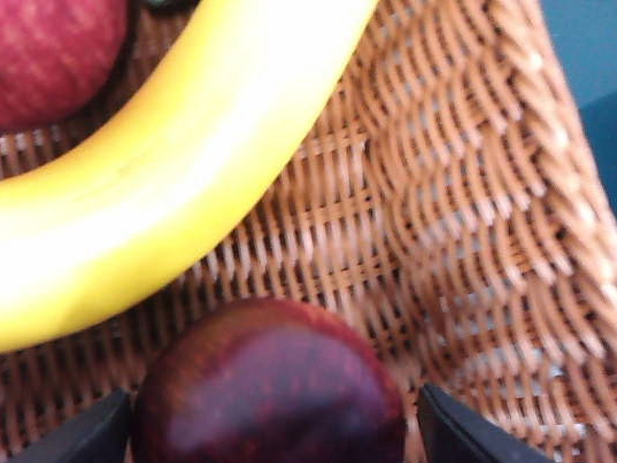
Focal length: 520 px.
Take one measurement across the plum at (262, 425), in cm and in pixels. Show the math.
Real size: about 5.8 cm
Edges: (135, 425), (405, 425)
Size in pixels = 405 - 135 = 270 px
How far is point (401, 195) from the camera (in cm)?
16.6
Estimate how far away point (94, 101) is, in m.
0.16
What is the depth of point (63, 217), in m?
0.12
